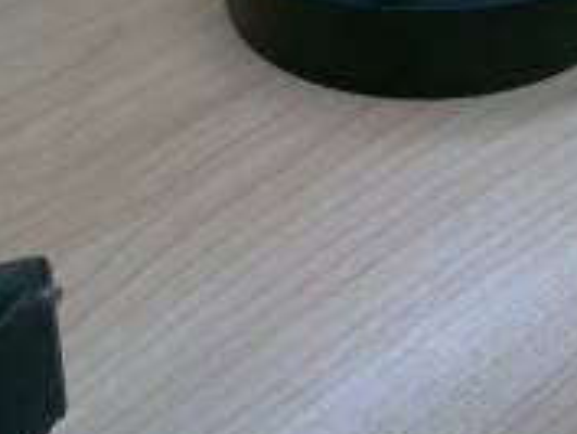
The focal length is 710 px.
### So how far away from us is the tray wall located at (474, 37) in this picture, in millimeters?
~203 mm

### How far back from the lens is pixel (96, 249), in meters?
~0.192 m

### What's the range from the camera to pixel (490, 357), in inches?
~6.1 in

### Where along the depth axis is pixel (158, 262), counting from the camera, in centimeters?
~18.6 cm

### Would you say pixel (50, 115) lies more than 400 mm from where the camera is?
nope

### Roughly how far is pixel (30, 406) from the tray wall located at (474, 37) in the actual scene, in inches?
~6.4 in

